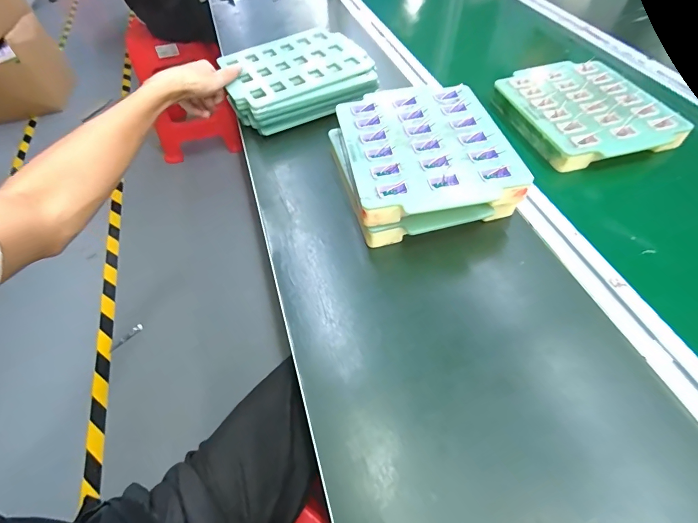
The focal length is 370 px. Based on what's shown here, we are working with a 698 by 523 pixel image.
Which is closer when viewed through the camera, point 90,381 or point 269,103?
point 269,103

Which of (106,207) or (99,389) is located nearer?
(99,389)

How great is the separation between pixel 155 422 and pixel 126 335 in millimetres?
317

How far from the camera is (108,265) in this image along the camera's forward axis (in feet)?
4.43

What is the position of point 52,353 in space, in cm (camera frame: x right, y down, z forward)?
(-89.1, 27.7, 104.8)

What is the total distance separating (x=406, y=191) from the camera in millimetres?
390

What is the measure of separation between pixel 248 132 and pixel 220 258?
31.46 inches

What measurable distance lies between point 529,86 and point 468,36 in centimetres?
103.0

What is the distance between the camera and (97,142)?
385 mm

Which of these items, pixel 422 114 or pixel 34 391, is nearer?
pixel 422 114

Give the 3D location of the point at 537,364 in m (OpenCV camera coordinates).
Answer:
(0.171, 0.095, 0.339)

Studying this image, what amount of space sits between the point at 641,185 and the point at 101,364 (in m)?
1.38

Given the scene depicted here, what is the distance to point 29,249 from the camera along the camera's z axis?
0.32 meters

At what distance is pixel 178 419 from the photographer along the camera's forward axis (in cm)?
103.0

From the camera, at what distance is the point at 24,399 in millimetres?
975

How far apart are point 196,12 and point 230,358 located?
51.33 inches

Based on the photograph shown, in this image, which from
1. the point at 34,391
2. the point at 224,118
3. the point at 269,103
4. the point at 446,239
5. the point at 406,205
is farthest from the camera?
the point at 224,118

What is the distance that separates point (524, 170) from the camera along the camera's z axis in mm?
397

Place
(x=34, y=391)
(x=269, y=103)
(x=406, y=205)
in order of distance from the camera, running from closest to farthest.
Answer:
(x=406, y=205) → (x=269, y=103) → (x=34, y=391)

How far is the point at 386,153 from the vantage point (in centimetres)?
42.8

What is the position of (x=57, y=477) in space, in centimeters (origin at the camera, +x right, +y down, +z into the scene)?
(-75.2, 55.6, 88.9)

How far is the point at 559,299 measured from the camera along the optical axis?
1.222 feet

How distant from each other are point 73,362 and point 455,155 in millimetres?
1225
